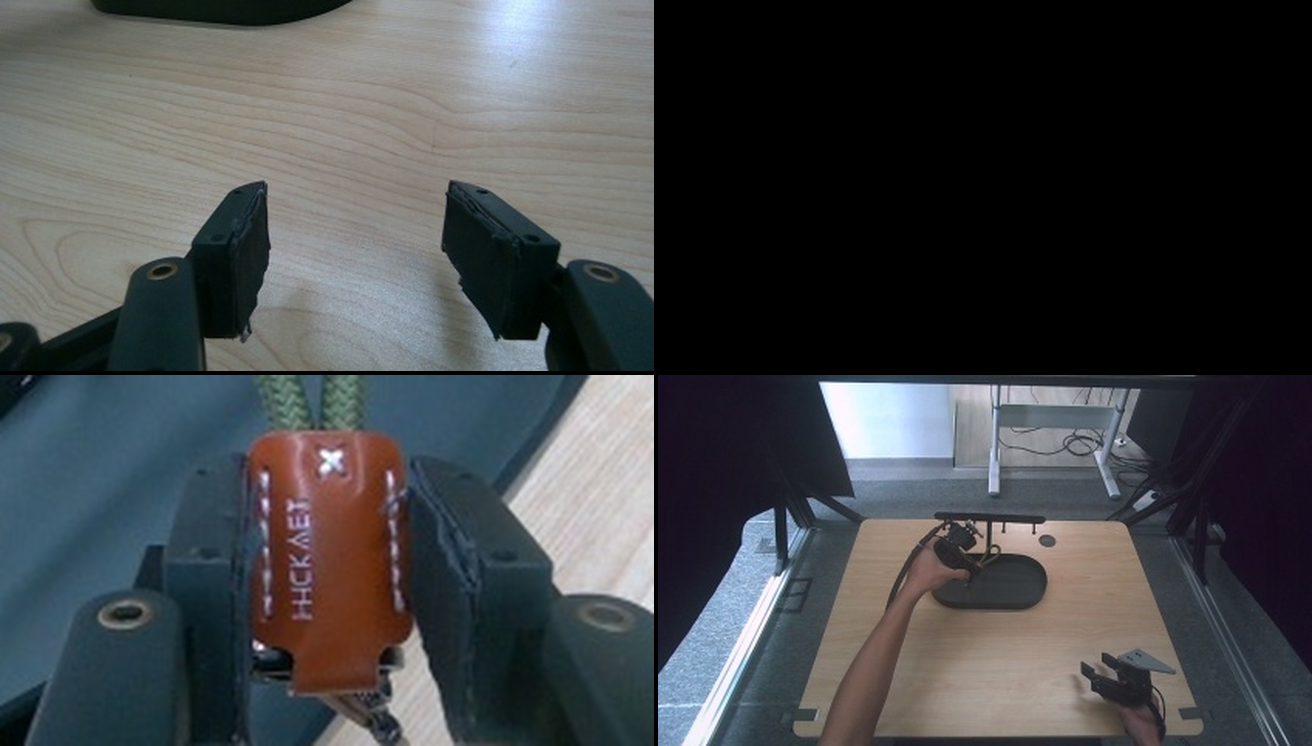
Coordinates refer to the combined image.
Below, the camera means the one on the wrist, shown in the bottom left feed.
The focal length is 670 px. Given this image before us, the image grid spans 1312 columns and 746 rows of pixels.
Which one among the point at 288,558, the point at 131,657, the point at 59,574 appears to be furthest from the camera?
the point at 59,574

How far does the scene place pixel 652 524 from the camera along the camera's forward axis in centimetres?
23.8

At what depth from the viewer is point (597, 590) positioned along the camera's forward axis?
0.233 meters

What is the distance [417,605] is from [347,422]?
0.094ft

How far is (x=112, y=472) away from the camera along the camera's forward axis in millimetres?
225

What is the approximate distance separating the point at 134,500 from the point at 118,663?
0.546 feet

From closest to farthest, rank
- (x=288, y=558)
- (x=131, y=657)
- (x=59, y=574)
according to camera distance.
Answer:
(x=131, y=657) → (x=288, y=558) → (x=59, y=574)

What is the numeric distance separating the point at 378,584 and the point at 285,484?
0.020 m

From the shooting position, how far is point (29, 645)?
0.704 feet

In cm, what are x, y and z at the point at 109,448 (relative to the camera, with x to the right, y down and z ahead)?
(-7.6, -3.9, 22.6)

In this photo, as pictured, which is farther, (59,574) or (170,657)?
(59,574)

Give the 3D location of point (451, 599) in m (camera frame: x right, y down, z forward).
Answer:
(0.015, 0.005, 0.085)

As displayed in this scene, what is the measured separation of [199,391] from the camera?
23.2 centimetres

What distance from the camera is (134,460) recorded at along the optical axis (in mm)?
227

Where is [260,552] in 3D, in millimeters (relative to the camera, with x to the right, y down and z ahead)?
(-10, -1, 96)

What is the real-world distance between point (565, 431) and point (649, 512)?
40mm

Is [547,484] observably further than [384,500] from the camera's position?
Yes

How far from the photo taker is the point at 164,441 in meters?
0.228

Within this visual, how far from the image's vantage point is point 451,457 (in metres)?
0.237

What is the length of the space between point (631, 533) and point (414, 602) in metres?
0.166

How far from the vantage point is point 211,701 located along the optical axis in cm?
8.3

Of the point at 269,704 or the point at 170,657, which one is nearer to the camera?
the point at 170,657

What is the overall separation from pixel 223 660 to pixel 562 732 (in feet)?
0.130
